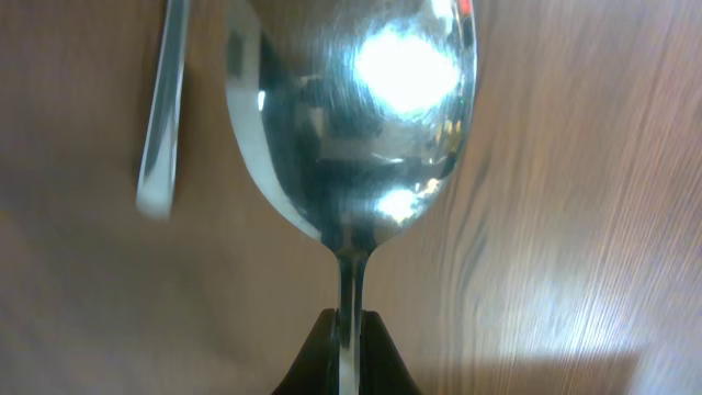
Say whether the surface at (179, 339) is located less than 16 cm from the camera that shot this. Reply YES or NO.

NO

Any idea how far the surface at (511, 161) is from the surface at (462, 368), in centimeters?

16.2 cm

Is the separation between the surface at (489, 371) and the camera under 14 cm? Reply YES or NO.

NO

Measure the surface at (489, 371) to the surface at (635, 160), straight line. Answer in centimeters.

17.2 cm

What is the depth value of the surface at (511, 161), in centimeters?

18.4 cm

In three-dimensional space, how far apart are the surface at (524, 180) and the surface at (179, 339), in centimeters?

24.6 cm

Which is farther away in this picture, the surface at (462, 368) or the surface at (584, 103)?

the surface at (462, 368)

What's the z-distance of the surface at (635, 160) from the camera, in centimeters?

18.3 cm

